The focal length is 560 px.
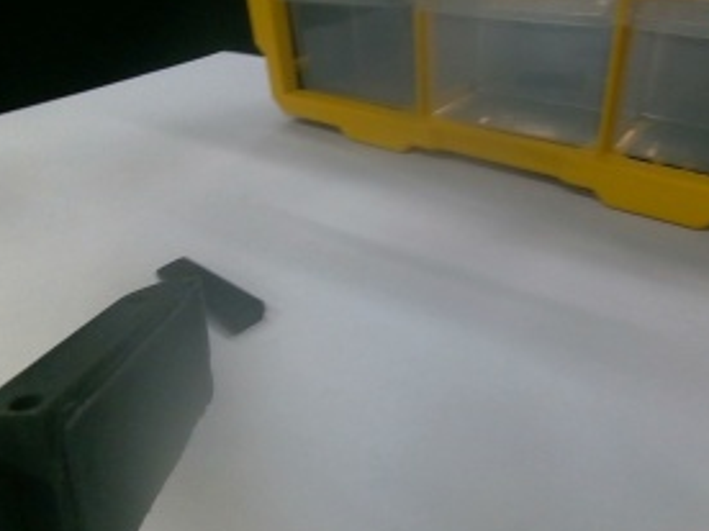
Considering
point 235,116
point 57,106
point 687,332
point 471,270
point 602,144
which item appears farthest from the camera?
point 57,106

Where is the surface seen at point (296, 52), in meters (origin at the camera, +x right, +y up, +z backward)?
(-0.041, 0.158, -0.418)

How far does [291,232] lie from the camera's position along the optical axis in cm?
30.2

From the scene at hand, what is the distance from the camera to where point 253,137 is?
1.395ft

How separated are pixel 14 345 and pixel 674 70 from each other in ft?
1.04

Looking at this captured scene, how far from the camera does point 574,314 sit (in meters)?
0.22

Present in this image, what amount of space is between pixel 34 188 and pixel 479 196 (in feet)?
0.93

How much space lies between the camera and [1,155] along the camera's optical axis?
1.430ft

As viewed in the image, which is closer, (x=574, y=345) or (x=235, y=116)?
(x=574, y=345)

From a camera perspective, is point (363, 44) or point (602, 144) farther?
point (363, 44)

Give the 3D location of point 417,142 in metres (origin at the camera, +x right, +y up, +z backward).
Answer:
(0.042, 0.081, -0.362)

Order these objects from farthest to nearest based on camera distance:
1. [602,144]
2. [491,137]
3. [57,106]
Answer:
[57,106]
[491,137]
[602,144]

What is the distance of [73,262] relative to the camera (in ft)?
0.98

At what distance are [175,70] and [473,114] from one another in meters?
0.39

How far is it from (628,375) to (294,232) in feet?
0.59

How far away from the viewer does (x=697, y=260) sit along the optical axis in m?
0.24

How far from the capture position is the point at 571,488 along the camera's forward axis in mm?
159

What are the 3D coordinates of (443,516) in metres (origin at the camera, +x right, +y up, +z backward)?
(0.026, -0.072, -0.159)

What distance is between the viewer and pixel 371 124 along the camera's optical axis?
1.248ft

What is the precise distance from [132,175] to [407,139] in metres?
0.18

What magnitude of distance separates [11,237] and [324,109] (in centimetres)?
20.7

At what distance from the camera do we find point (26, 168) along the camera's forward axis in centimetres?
41.0

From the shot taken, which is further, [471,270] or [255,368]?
[471,270]
